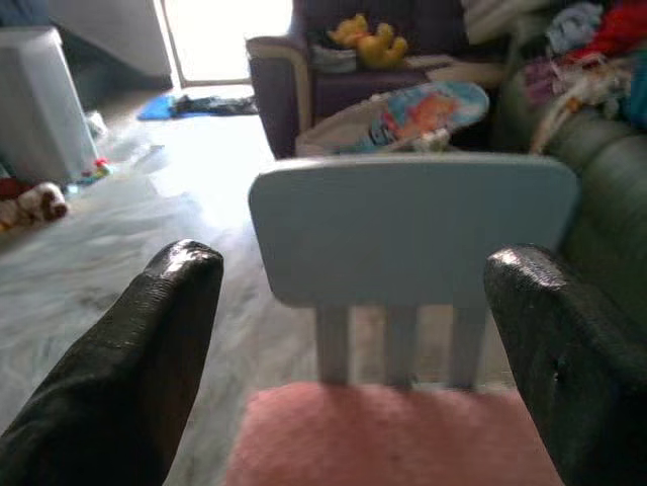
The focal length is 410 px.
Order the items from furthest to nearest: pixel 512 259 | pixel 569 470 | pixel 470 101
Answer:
1. pixel 470 101
2. pixel 512 259
3. pixel 569 470

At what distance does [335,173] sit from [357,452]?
1.020 ft

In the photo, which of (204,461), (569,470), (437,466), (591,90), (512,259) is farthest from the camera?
(591,90)

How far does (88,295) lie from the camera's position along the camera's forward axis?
119.5 centimetres

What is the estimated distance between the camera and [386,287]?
1.659ft

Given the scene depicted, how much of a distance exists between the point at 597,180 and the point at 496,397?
2.209ft

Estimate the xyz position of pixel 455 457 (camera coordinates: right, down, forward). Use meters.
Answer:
(0.143, 0.238, 0.462)

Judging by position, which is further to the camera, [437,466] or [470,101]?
[470,101]

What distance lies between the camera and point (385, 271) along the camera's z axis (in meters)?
0.496

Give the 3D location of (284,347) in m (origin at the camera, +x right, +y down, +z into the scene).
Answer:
(-0.105, 0.257, 1.029)

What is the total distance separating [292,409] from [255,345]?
0.538m

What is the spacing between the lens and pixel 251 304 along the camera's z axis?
1.144 meters

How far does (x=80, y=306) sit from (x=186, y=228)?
41.3 cm

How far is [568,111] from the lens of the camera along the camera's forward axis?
109.3cm

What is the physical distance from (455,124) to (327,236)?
39.95 inches

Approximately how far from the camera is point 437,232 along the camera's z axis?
0.472m

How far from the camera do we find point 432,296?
0.511m

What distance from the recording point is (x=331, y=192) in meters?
0.455

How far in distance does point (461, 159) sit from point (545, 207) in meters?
0.110

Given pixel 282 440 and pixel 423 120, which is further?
pixel 423 120

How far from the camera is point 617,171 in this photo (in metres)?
0.900

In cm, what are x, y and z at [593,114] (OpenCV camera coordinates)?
(67.1, -32.4, 103.7)

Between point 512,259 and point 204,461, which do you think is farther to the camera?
point 204,461
